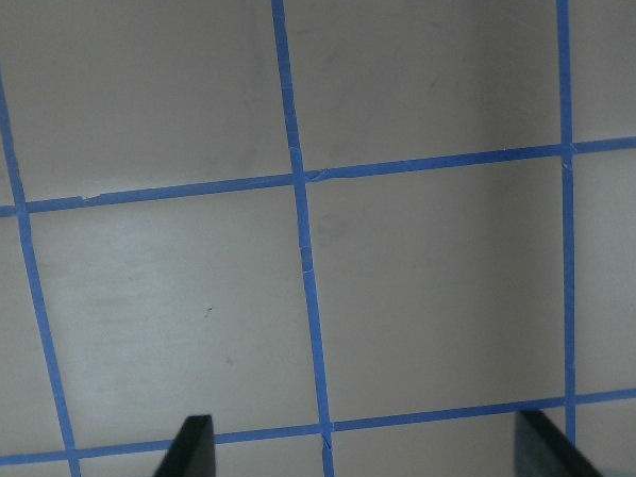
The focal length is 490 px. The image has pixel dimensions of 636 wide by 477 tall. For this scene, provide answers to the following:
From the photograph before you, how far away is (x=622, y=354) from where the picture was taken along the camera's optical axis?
46.7 centimetres

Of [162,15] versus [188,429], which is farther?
[162,15]

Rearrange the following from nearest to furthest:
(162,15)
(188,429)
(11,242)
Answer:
(188,429), (162,15), (11,242)

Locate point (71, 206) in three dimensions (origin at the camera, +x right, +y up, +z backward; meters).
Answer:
(-0.217, 0.029, -0.439)

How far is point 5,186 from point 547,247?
48.6 cm

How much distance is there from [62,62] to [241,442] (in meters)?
0.378

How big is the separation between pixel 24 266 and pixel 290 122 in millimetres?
272

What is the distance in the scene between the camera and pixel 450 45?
421 mm

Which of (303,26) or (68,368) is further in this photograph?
(68,368)

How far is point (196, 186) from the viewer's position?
1.438 feet

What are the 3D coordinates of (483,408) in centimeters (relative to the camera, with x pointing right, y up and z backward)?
(16.0, -16.4, -47.4)

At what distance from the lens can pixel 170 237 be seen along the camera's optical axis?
0.445m

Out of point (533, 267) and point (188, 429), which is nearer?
point (188, 429)

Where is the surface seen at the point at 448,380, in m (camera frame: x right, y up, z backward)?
(0.124, -0.136, -0.469)

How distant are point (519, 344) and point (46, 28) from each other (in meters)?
0.503

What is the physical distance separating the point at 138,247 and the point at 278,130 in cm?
16.3

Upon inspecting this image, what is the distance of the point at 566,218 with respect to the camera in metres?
0.446

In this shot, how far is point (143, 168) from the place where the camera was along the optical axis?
0.435m

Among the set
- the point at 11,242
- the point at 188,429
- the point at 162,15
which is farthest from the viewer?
the point at 11,242

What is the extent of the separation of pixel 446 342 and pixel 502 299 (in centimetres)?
6.5

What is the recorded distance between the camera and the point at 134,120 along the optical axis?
16.88 inches

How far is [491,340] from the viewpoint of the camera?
0.463 meters

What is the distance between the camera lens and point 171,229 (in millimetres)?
444
